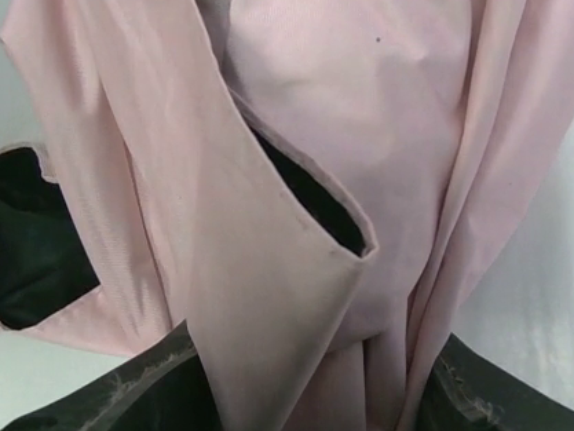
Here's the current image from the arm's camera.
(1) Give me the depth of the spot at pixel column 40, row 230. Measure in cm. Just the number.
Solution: 17.3
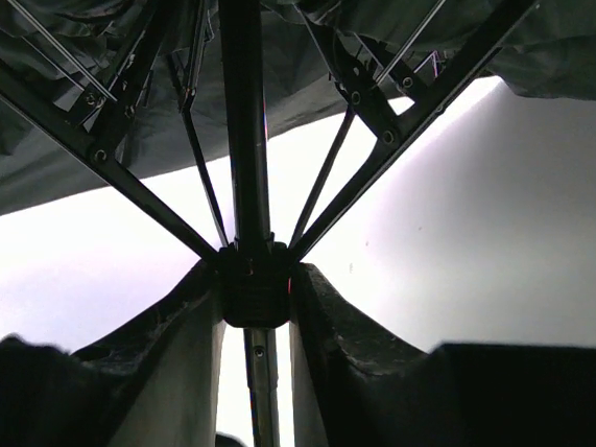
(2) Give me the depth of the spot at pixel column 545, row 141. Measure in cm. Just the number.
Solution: 41.7
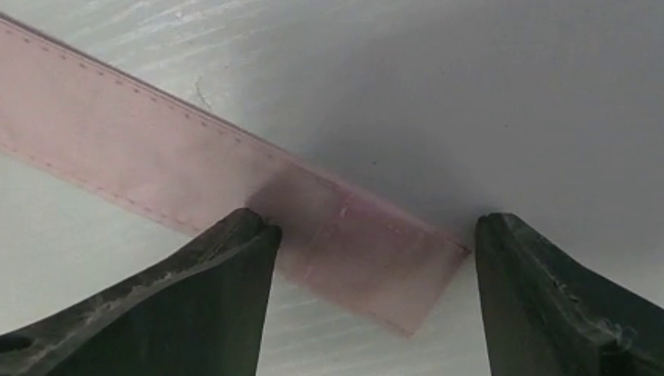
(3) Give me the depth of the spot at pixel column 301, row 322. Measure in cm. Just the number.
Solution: 16.4
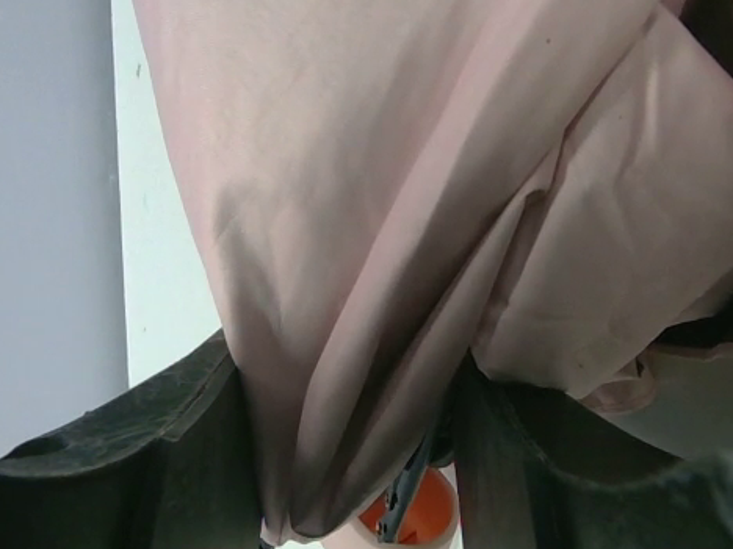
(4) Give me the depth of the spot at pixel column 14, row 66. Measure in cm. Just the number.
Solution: 48.1
